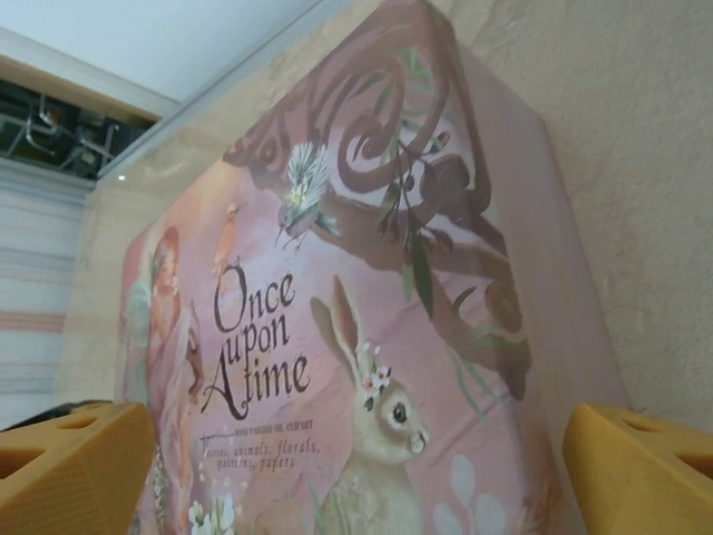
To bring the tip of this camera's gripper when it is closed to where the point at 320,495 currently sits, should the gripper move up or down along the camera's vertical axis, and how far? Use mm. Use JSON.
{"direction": "down", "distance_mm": 29}

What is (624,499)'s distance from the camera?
75mm

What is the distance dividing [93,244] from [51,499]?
722 millimetres

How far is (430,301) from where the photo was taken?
10.2cm

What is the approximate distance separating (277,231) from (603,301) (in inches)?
4.64

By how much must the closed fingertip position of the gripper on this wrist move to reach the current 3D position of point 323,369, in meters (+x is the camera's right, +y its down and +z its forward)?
(-0.009, -0.004, 0.032)

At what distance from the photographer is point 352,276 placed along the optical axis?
4.84 inches

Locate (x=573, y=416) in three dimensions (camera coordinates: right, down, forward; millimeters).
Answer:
(46, 32, 91)

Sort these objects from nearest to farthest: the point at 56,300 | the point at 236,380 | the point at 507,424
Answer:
1. the point at 507,424
2. the point at 236,380
3. the point at 56,300

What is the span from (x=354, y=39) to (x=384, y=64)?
21mm

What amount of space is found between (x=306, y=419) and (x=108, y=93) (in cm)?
66.8

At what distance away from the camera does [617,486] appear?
76 mm

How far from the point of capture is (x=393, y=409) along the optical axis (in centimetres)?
10.5

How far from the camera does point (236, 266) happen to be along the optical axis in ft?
0.57

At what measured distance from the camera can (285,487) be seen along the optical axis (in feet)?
0.43

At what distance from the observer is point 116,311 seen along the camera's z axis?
543 millimetres

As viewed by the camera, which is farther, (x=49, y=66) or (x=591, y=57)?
(x=49, y=66)

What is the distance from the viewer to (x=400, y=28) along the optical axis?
4.93 inches

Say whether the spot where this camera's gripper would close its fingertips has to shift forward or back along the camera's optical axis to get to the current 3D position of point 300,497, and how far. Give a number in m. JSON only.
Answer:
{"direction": "forward", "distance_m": 0.031}

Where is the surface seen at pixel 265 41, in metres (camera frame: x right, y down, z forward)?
(-0.075, -0.191, 0.373)

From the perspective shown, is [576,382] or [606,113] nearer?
[576,382]

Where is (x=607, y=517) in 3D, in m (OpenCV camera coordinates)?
(0.046, 0.046, 0.080)

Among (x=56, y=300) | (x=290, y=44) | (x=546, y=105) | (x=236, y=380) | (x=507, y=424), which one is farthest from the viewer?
(x=56, y=300)

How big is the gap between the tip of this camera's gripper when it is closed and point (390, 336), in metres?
0.02

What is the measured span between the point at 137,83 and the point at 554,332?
2.144ft

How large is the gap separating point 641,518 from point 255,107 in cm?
36.7

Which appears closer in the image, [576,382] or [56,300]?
[576,382]
